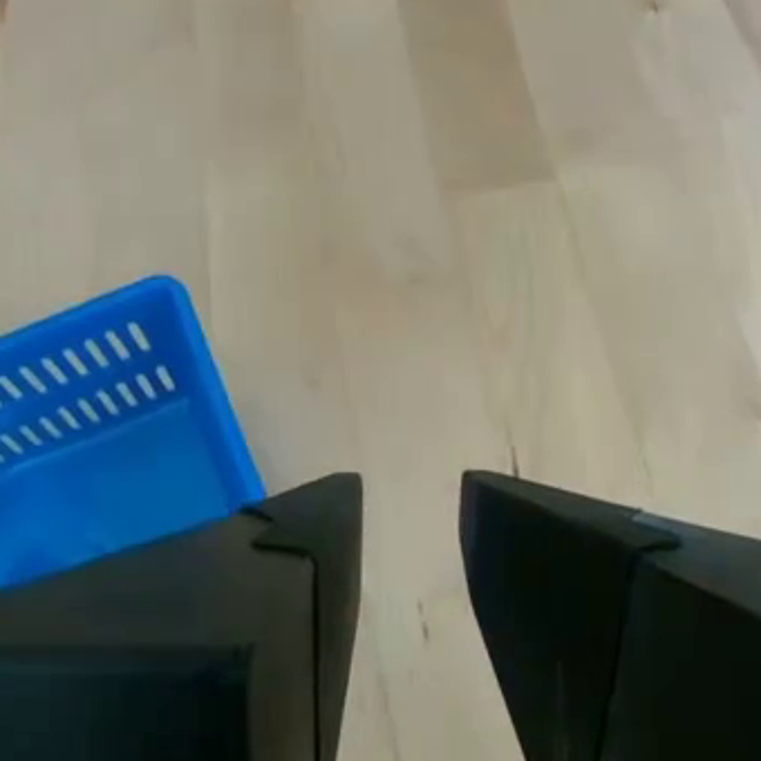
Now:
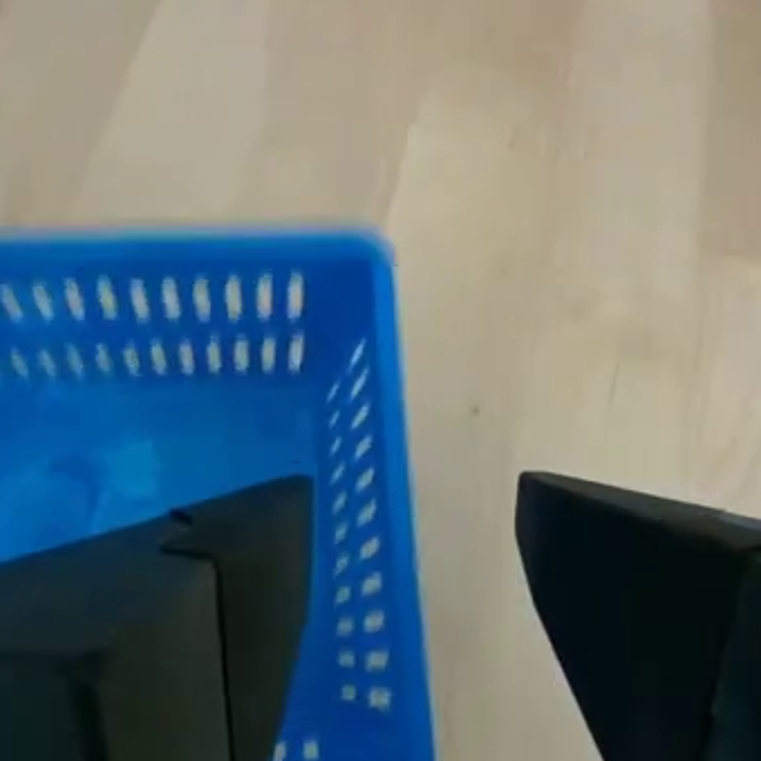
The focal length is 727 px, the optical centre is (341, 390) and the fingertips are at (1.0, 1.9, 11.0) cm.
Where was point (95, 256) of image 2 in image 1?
out of view
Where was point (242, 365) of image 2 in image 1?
[133, 401]
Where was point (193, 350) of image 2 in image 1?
[90, 403]
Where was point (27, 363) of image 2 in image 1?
out of view
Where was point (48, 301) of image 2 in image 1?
out of view
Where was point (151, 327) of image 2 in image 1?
[52, 397]
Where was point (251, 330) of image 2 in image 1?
[122, 372]
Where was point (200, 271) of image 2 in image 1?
[64, 344]
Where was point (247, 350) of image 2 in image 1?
[128, 388]
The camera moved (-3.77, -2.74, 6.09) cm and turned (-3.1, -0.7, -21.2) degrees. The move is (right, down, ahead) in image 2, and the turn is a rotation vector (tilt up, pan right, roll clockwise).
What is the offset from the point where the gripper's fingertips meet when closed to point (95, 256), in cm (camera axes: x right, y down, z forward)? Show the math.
In image 1: out of view, so can't triangulate
Estimated depth ~ 14.9 cm
Right of the camera = (x - centre x) * depth / focal length = (95 - 341) * 14.9 / 727 = -5.0 cm
Down from the camera = (y - centre y) * depth / focal length = (256 - 390) * 14.9 / 727 = -2.7 cm
Offset = (right, down, depth) - fingertips = (-5.0, -2.7, 14.9) - (1.0, 1.9, 11.0) = (-6.0, -4.6, 3.9) cm
If I closed now, would that point be between the fingertips? no
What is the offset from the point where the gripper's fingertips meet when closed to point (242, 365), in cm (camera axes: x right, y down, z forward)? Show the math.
In image 1: (133, 401)
Lens distortion: small
With the camera's turn undone = (133, 401) rotated by (3.1, 0.7, 21.2) degrees = (159, 288)
Parallax in x = 159 - 242 = -83 px
Pixels from centre = 159 - 341 = -182 px
Depth = (focal length * move right - pixels from centre * move ahead) / parallax = (727 * (-3.77) - (-182) * 6.09) / (-83) = (-2740.79 - (-1108.38)) / (-83) = -1632.41 / (-83) = 19.7 cm
Right of the camera = (x - centre x) * depth / focal length = (242 - 341) * 19.7 / 727 = -2.7 cm
Down from the camera = (y - centre y) * depth / focal length = (365 - 390) * 19.7 / 727 = -0.7 cm
Offset = (right, down, depth) - fingertips = (-2.7, -0.7, 19.7) - (1.0, 1.9, 11.0) = (-3.7, -2.6, 8.7) cm
If I closed now, would that point be between the fingertips? no
